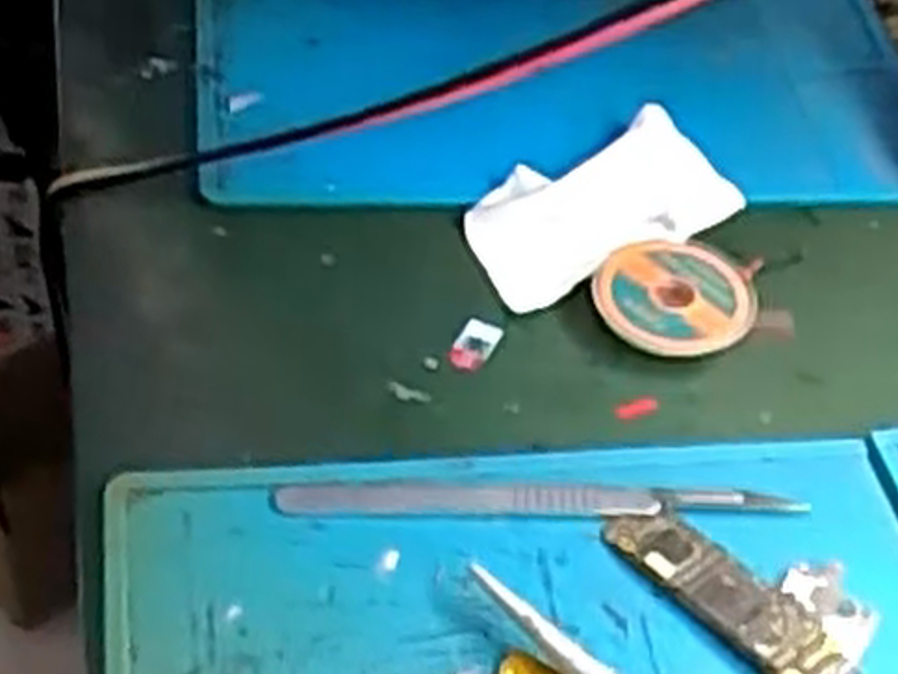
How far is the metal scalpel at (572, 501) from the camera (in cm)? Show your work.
Edges: (270, 498), (806, 505)
Actual size ~ 13.8 cm
Apparent size = sqrt((806 - 270)**2 + (505 - 498)**2) = 536 px
Focal length ~ 1400 px
Depth = focal length * actual size / apparent size = 1400 * 13.8 / 536 = 36.0 cm
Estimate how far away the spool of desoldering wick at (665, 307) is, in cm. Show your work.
Edges: (591, 299), (757, 299)
Actual size ~ 4.9 cm
Apparent size = 757 - 591 = 166 px
Depth = focal length * actual size / apparent size = 1400 * 4.9 / 166 = 41.3 cm
